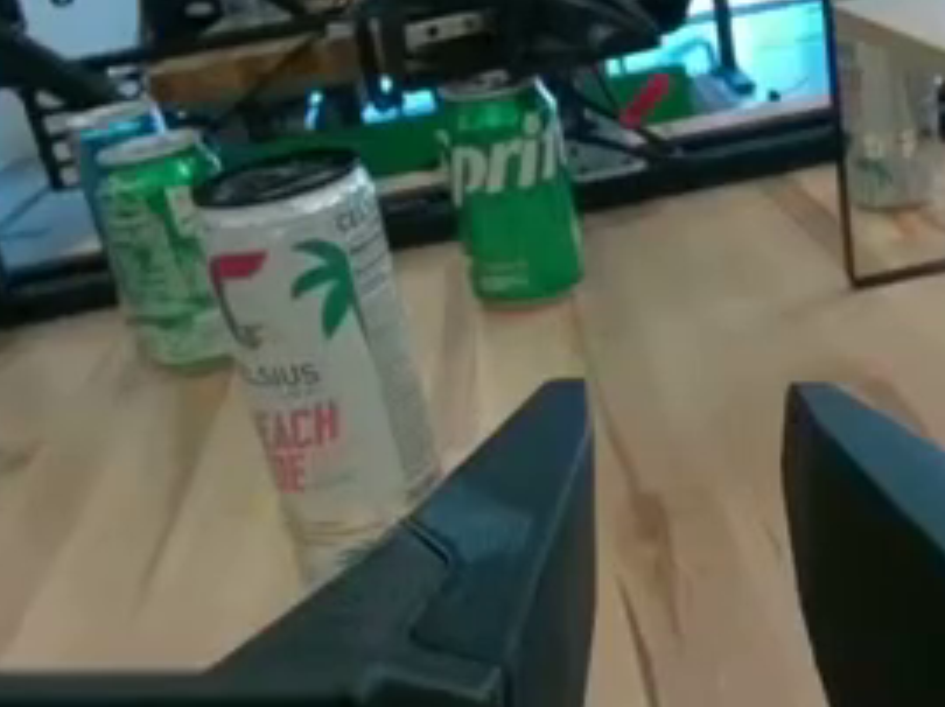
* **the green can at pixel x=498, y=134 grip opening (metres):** 0.06
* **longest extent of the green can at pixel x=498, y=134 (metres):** 0.12
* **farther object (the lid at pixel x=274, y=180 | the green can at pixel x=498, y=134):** green can
